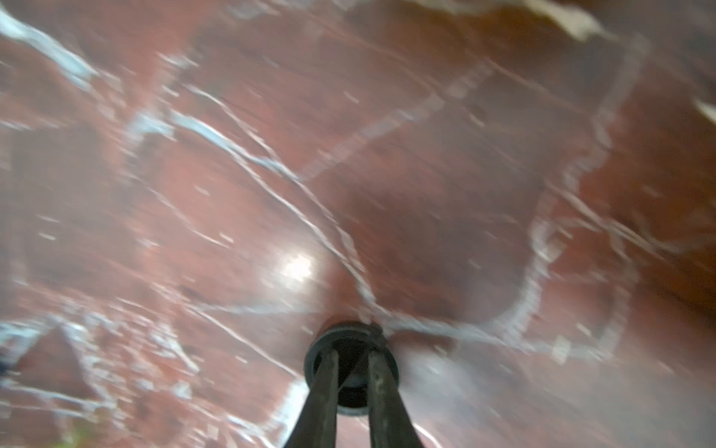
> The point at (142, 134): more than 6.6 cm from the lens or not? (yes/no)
Yes
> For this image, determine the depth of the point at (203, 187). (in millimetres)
92 mm
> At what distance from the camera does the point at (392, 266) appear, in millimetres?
90 mm
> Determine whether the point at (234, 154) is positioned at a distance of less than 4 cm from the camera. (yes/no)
No
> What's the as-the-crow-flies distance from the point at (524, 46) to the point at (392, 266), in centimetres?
7.4 cm
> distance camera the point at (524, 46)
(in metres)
0.073 m
